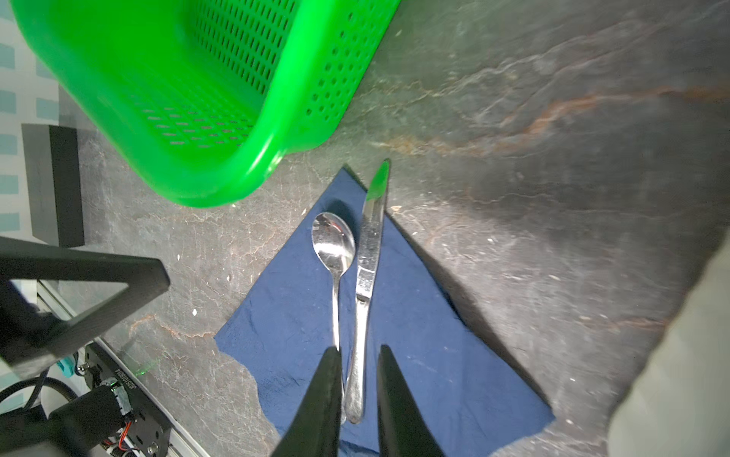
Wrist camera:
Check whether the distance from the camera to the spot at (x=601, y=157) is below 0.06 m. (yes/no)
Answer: no
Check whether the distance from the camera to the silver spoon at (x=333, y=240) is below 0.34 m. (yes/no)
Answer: yes
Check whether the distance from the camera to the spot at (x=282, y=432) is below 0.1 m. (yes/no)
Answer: no
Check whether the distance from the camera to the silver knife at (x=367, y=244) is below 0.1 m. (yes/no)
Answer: no
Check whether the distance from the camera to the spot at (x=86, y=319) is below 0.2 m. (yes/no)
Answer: yes
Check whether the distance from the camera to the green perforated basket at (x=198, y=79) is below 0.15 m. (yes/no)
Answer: no
